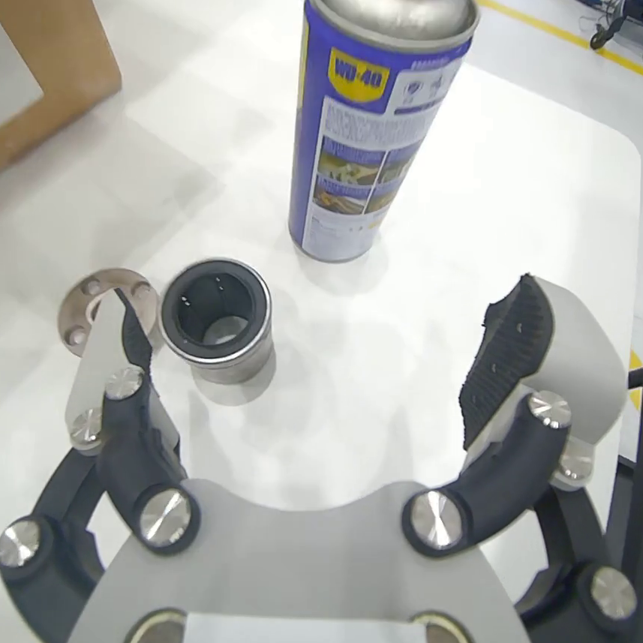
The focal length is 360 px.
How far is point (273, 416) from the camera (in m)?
0.212
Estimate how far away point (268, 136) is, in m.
0.299
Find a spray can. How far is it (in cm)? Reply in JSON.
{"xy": [387, 15], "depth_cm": 11.1}
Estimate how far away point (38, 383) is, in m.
0.205
